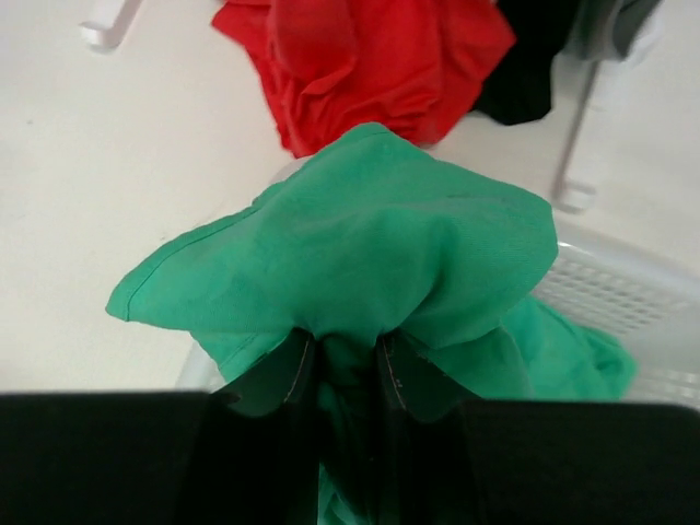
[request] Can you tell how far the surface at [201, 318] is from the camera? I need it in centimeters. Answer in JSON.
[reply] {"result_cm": 12.0}
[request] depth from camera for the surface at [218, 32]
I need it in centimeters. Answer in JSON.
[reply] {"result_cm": 46.3}
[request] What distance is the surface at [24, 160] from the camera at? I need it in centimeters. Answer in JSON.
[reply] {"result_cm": 45.4}
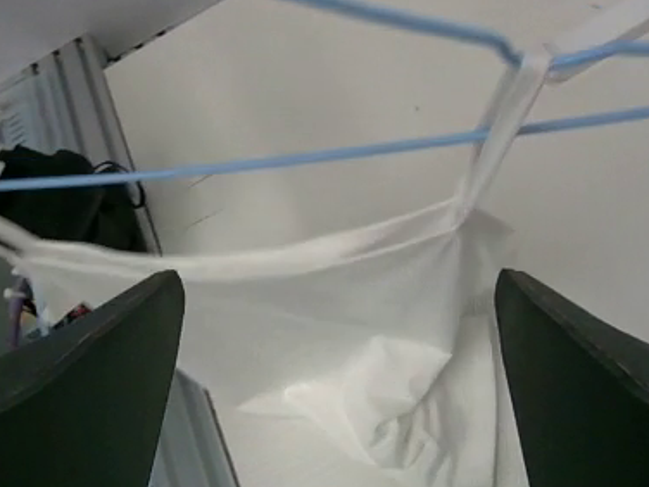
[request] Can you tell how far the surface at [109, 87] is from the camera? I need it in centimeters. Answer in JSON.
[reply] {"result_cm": 73.2}
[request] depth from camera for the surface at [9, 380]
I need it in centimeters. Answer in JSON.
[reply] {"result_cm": 9.0}
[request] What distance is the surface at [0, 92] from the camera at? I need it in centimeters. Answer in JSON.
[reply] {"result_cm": 78.3}
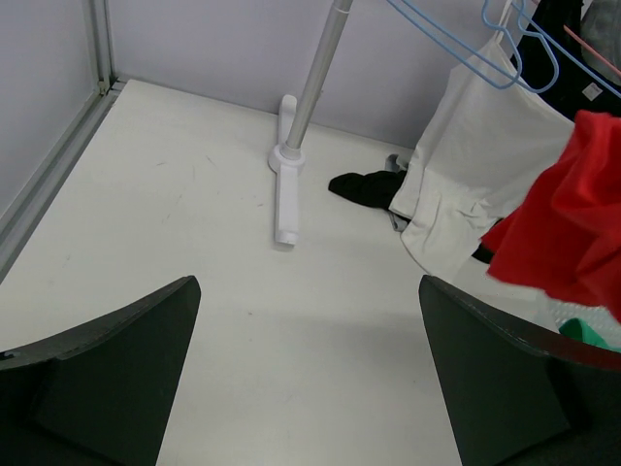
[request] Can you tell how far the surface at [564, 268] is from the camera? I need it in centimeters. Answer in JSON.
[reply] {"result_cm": 25.9}
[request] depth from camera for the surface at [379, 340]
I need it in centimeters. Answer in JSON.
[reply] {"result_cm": 48.3}
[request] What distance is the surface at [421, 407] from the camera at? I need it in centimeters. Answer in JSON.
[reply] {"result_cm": 44.0}
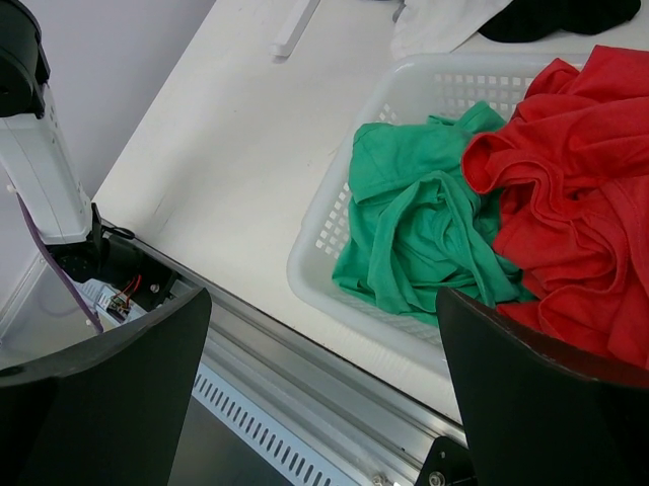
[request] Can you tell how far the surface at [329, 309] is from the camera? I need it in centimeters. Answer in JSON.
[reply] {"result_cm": 32.4}
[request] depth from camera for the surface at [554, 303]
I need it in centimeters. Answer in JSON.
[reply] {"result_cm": 27.6}
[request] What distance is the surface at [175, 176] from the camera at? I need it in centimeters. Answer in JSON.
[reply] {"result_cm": 67.6}
